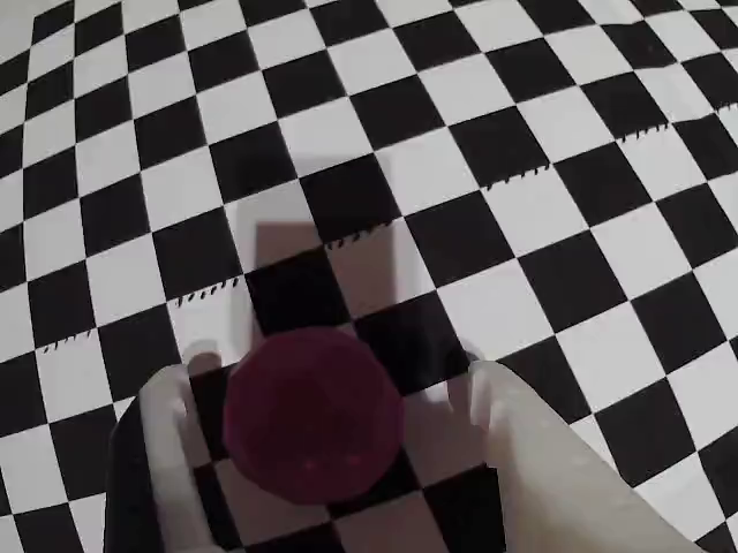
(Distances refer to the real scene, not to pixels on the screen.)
How far is point (212, 513) from point (89, 402)?
about 0.041 meters
Estimate depth: point (499, 52).
about 0.170 meters
Estimate the camera's range to point (534, 279).
about 0.143 meters
camera to point (212, 513) distance pls
about 0.121 meters
distance from camera to point (89, 402)?
about 0.129 meters
How far is point (564, 245) from where the picture was taken?
about 0.146 meters
What's the depth of point (456, 57) in this frame?
about 0.169 meters
How far away does point (413, 358) sit from the point where this was shot?
about 0.136 meters
